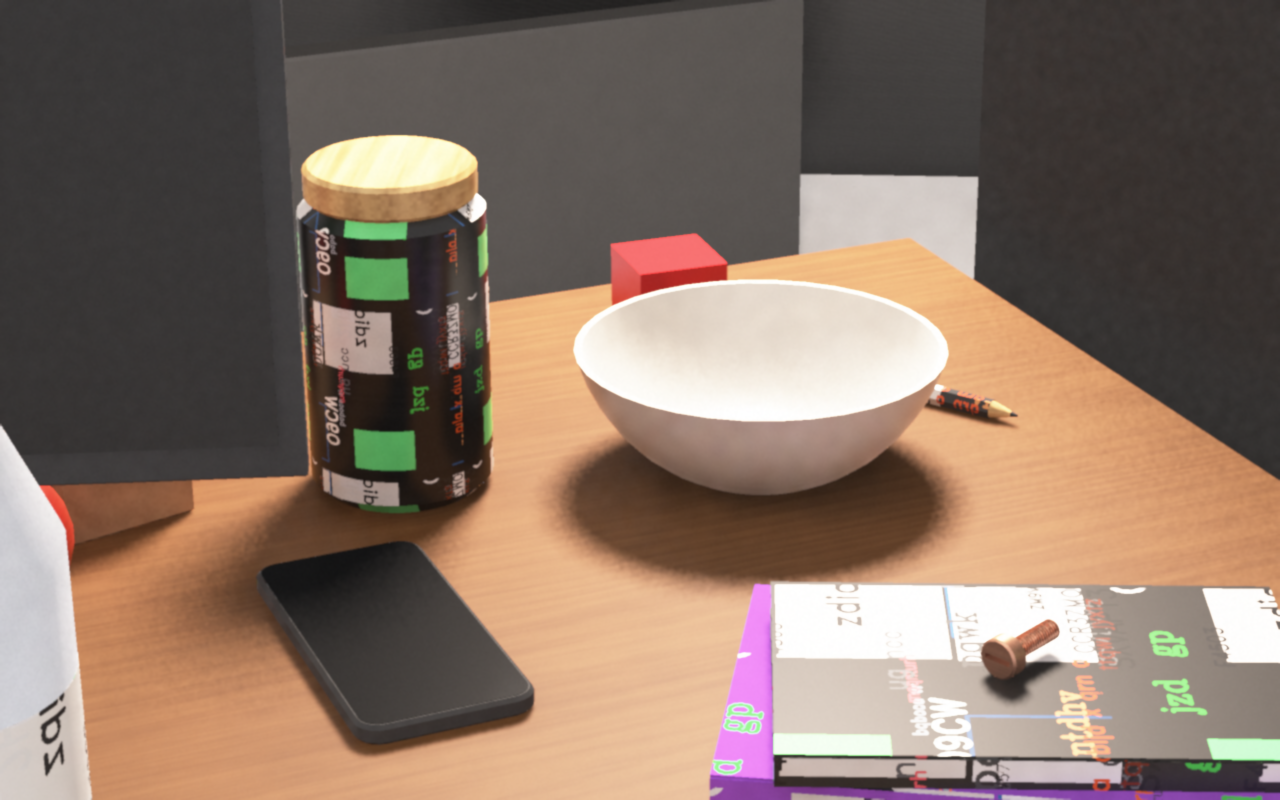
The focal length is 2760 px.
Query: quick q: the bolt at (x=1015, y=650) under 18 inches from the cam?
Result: No
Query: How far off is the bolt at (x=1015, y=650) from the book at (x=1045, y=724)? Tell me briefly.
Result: The distance from the book at (x=1045, y=724) to the bolt at (x=1015, y=650) is 1.3 inches.
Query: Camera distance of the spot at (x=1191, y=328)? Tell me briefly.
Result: In camera coordinates, the spot at (x=1191, y=328) has a depth of 51.5 inches.
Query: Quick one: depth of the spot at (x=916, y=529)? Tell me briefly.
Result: From where the picture was taken, the spot at (x=916, y=529) is about 44.7 inches away.
